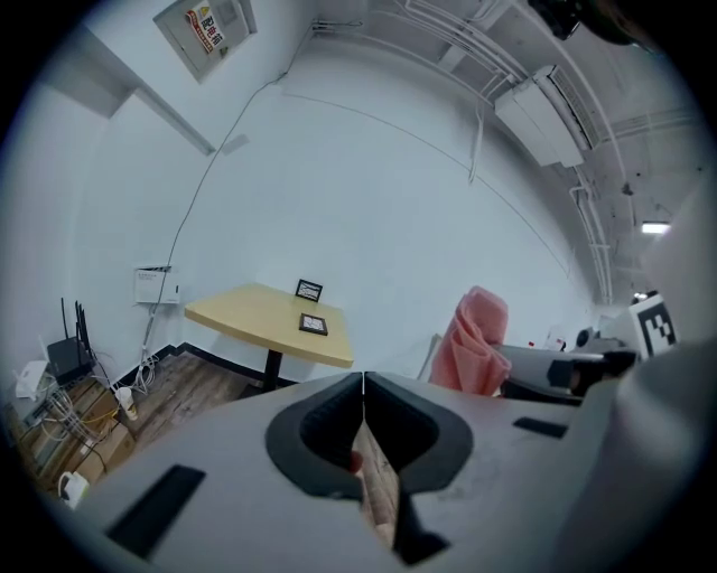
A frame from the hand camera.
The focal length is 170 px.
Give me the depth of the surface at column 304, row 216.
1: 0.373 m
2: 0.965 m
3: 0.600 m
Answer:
2
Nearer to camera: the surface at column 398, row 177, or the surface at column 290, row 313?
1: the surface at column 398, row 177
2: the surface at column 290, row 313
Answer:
2
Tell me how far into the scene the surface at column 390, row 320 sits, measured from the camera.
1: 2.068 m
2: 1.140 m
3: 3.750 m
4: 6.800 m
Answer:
2
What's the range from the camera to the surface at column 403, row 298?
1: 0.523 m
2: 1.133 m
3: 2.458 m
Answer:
2
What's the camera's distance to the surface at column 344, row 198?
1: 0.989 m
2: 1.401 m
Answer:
1
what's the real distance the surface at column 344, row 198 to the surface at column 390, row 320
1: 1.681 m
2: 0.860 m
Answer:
2
